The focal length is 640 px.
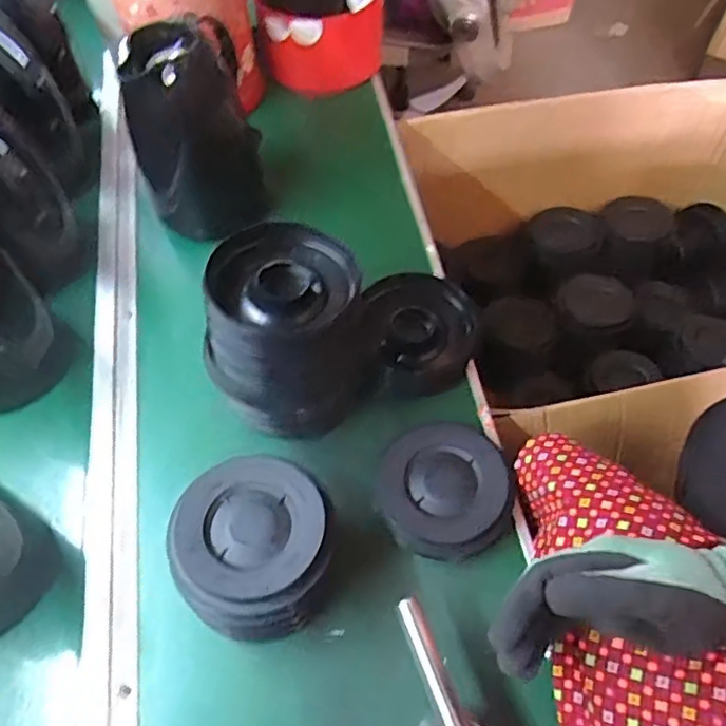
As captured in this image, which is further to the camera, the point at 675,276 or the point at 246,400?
the point at 675,276

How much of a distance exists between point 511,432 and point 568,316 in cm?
43.0

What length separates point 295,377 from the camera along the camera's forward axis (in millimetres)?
535

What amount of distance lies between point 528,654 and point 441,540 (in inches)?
5.92

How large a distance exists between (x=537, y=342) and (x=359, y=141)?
407mm

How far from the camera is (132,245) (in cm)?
73.8

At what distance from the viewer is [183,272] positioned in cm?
74.7

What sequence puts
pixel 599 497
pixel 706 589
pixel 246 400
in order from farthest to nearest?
pixel 246 400 > pixel 599 497 > pixel 706 589

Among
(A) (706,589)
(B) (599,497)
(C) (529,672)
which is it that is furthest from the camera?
(B) (599,497)

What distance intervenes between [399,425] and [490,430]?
0.293 feet

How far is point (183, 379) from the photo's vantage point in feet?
2.248

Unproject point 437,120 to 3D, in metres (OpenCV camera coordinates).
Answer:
(0.104, -0.339, 0.901)

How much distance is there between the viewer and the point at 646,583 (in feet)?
1.143

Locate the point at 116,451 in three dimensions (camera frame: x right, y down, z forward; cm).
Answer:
(-23.4, 8.4, 61.2)

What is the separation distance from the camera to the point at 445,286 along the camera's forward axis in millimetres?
645

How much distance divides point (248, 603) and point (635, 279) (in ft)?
2.851

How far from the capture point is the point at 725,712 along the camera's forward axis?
0.373m

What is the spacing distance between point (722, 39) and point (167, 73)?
212.8 cm

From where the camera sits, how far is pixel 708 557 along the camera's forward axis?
373 mm

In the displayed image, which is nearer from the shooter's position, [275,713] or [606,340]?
[275,713]

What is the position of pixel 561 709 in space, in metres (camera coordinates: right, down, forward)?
(0.143, 0.249, 0.449)

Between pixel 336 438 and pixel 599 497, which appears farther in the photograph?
pixel 336 438

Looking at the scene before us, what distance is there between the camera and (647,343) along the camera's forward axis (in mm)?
991
